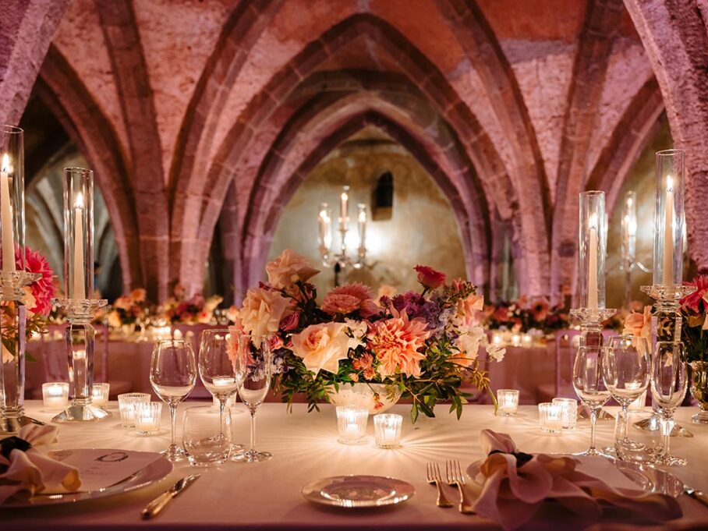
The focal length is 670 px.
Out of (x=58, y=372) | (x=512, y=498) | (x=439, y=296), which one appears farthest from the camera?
(x=58, y=372)

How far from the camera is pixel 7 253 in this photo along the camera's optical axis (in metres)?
1.89

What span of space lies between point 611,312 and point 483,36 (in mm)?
5528

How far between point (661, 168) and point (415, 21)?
6264 millimetres

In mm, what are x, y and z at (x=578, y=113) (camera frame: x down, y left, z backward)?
(-1554, -2299, -6913)

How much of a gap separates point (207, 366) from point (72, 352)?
0.64m

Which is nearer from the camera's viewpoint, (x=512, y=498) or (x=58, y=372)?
(x=512, y=498)

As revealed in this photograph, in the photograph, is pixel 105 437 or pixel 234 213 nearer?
pixel 105 437

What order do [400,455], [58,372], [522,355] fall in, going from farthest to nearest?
[522,355] → [58,372] → [400,455]

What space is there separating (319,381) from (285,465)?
0.38 metres

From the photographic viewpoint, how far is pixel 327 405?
90.2 inches

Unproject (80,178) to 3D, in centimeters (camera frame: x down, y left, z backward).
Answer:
(-27, 85, -208)

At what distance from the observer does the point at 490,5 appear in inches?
262

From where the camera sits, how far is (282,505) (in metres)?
1.23

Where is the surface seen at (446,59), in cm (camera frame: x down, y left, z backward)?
(-243, -109, -799)

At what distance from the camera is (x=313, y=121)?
10995 mm

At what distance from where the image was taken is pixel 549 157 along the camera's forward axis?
23.9ft

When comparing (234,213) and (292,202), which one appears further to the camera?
(292,202)

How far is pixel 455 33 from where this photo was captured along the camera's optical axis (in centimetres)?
692

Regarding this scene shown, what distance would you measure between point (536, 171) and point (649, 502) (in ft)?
21.2

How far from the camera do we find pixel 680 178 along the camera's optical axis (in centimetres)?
206

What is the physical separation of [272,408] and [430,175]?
10433 millimetres

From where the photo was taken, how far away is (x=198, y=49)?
6726 millimetres
